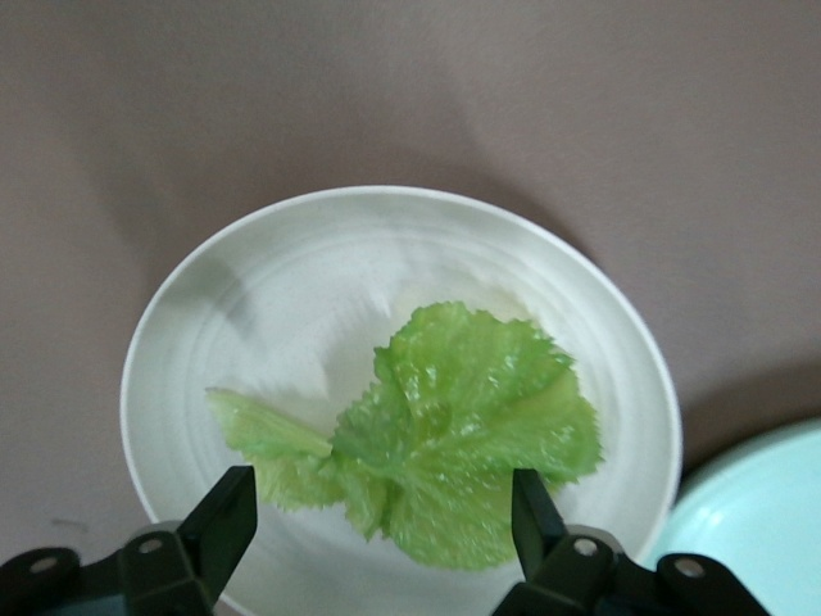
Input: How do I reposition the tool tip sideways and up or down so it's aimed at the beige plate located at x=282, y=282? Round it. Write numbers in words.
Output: Two inches left, three inches up.
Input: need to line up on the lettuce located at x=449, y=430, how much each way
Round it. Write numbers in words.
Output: One inch right, zero inches up.
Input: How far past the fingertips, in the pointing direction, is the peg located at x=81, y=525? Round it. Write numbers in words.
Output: Not in frame.
